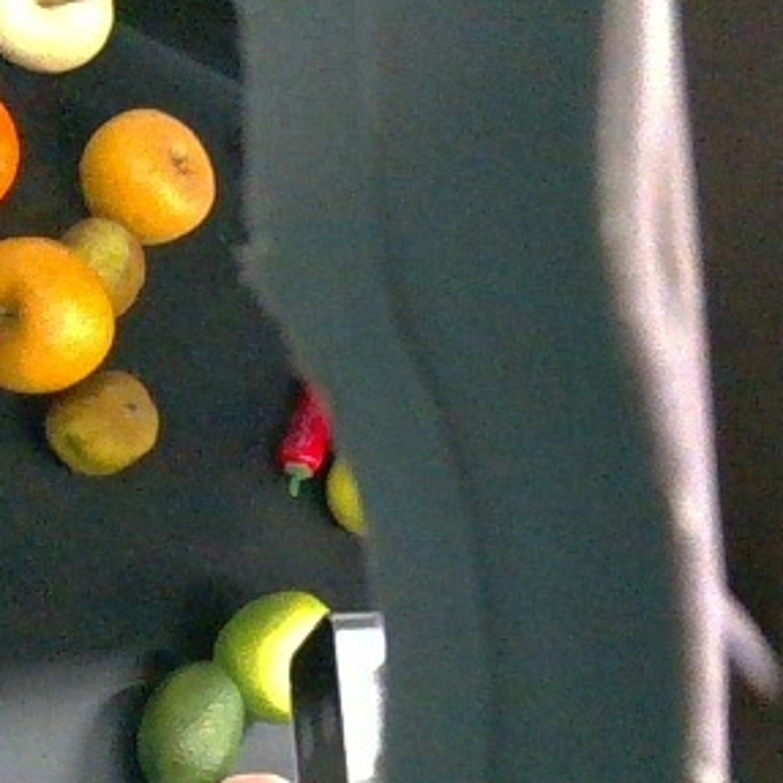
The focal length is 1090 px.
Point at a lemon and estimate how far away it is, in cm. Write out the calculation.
Location: (268, 628)
Edge pixels: (246, 699), (282, 593)
Apparent span = √((282 - 246)² + (699 - 593)²) = 112 px
Real span ≈ 6.5 cm
Distance from the camera = focal length · real span / apparent span = 1090 · 6.5 / 112 = 63.3 cm
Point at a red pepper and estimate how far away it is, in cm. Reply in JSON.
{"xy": [304, 448], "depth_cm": 76.8}
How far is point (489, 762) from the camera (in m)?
0.059
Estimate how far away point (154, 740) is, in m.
0.583
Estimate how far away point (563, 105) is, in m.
0.050
